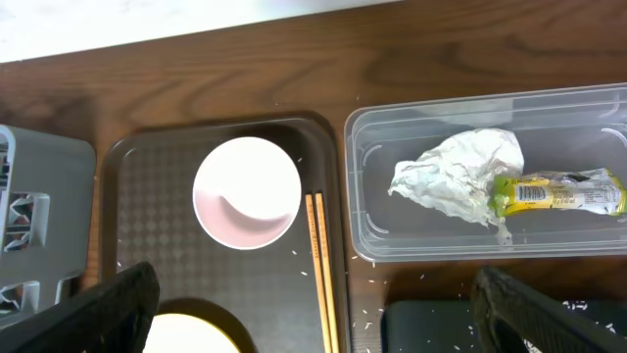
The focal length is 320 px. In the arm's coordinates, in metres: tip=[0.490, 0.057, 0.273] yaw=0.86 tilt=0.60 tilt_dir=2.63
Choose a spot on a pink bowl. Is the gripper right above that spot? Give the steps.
Pink bowl: at (247, 181)
Going straight down, the gripper lands at: (344, 243)
Error right in the image ≈ -0.114 m
Error up in the image ≈ 0.071 m
Image right, in the arm's axes = (cos(yaw), sin(yaw)) = (cos(0.86), sin(0.86)) = (0.652, 0.758)
Image up, in the arm's axes = (-sin(yaw), cos(yaw)) = (-0.758, 0.652)
Move = error right × image right + error up × image up = -0.114 × (0.652, 0.758) + 0.071 × (-0.758, 0.652) = (-0.128, -0.040) m
New position = tip + move = (0.490, 0.057) + (-0.128, -0.040) = (0.362, 0.017) m
Length of the move = √((-0.128)² + (-0.040)²) = 0.134 m
Lined up (within 0.02 m)? 0.134 ≥ 0.02, so no
